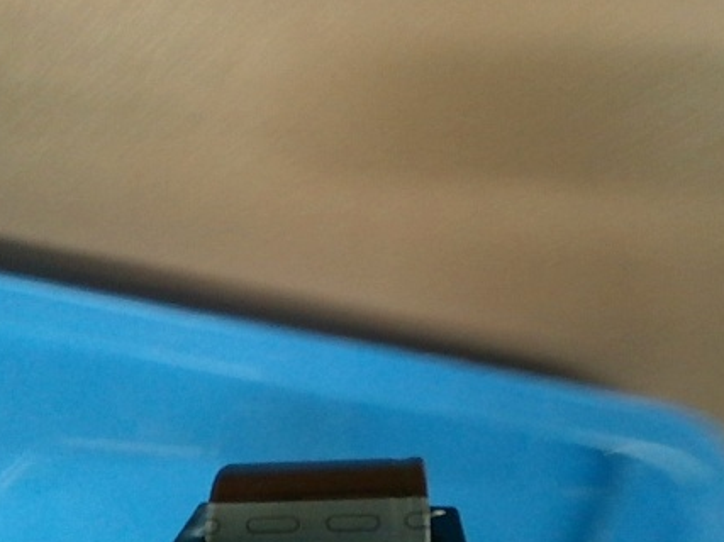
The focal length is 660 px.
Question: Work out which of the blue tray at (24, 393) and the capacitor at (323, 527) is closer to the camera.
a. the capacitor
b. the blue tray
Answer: a

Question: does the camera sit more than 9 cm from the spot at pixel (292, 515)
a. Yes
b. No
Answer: a

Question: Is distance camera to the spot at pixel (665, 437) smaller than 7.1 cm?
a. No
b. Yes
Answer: a

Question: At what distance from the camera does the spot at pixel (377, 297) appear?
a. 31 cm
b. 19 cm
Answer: b

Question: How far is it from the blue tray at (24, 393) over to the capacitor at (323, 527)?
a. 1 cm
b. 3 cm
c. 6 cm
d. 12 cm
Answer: d

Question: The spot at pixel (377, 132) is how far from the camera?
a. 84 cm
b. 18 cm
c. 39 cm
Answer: b

